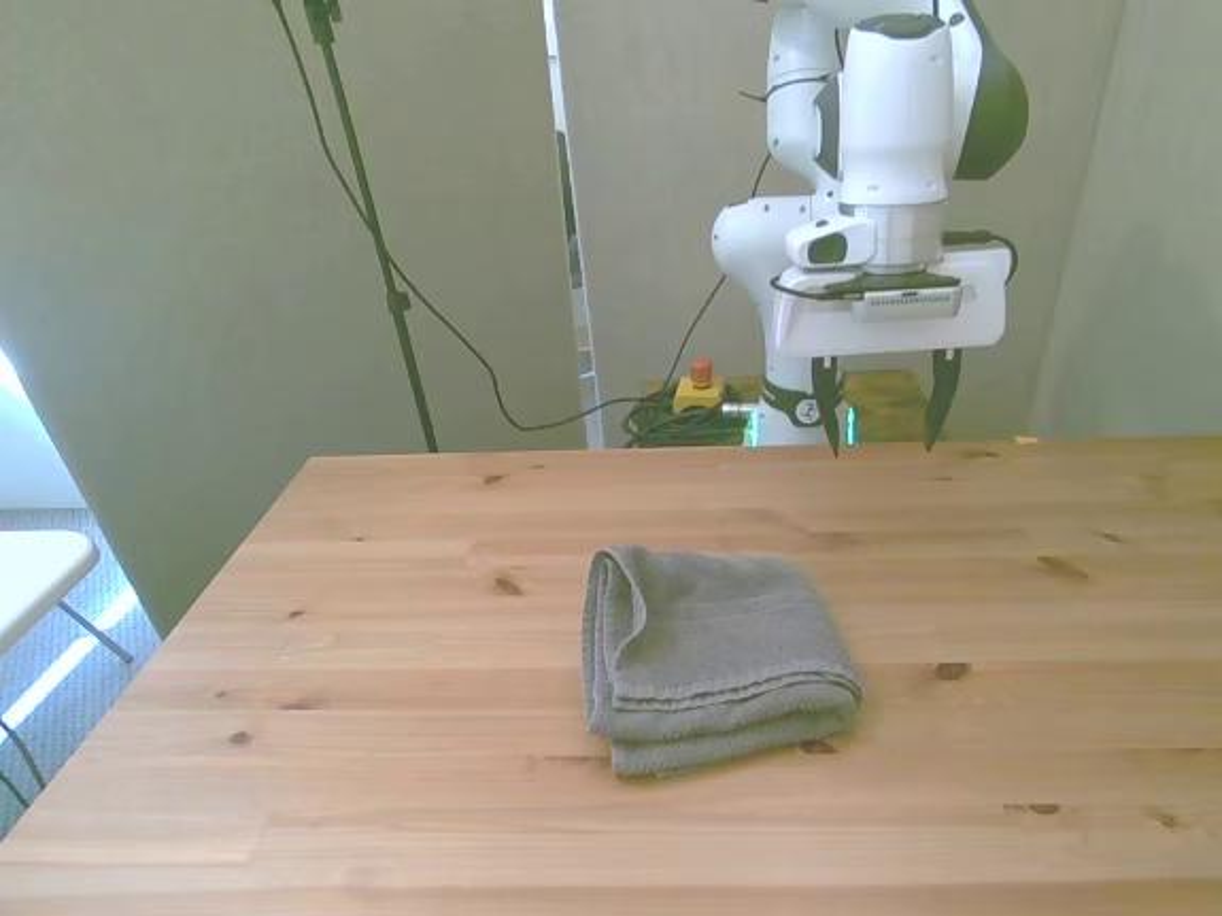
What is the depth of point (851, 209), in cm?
66.9
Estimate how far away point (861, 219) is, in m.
0.66
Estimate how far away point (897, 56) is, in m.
0.61
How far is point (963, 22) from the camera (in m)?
0.75
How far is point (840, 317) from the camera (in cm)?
71.2
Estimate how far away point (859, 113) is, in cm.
63.4
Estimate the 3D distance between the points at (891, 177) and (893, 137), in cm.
2.9
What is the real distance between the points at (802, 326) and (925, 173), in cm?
15.0
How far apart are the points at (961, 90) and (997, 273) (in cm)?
15.3
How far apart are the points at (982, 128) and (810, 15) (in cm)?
26.4
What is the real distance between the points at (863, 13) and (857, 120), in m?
0.27
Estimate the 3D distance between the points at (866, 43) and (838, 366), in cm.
24.7
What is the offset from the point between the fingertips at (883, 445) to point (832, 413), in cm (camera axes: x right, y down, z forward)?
-5.2, -2.7, -2.6
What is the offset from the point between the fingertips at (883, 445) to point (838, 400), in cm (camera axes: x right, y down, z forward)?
-4.7, -3.7, -3.2
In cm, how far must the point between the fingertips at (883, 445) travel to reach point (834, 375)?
9.0
